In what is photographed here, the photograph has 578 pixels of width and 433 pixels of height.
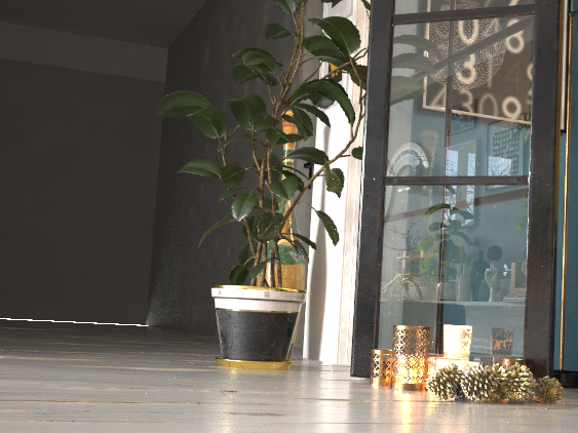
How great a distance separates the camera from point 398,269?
2944 millimetres

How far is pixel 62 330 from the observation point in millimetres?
6356

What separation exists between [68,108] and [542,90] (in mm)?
7520

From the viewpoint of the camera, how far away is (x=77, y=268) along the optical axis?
9.51m

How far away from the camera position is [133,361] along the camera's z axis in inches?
132

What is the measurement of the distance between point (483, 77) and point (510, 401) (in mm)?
1063

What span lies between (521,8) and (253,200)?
3.79ft

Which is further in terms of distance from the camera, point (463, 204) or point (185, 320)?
point (185, 320)

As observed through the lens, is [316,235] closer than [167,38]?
Yes

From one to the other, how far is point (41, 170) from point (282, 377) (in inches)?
278

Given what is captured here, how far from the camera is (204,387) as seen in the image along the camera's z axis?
2377mm

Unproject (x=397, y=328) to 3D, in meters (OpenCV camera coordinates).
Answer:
(0.33, 0.34, 2.72)

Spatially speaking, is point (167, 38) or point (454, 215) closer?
point (454, 215)

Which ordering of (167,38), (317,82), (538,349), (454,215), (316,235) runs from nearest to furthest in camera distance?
(538,349) < (454,215) < (317,82) < (316,235) < (167,38)

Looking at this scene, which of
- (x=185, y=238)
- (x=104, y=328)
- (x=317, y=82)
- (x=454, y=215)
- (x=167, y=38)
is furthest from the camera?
(x=167, y=38)

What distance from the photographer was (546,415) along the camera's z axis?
2107 millimetres

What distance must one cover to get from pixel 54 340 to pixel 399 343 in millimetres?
2674

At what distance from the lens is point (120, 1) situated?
8.55 meters

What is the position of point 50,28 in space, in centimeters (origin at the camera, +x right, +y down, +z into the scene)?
(-245, -195, 956)

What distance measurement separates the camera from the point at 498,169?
2840 mm

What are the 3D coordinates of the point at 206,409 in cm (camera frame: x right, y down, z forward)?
(-17, 39, 187)

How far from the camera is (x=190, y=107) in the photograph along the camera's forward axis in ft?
12.1

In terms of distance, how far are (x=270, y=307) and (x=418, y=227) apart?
66cm
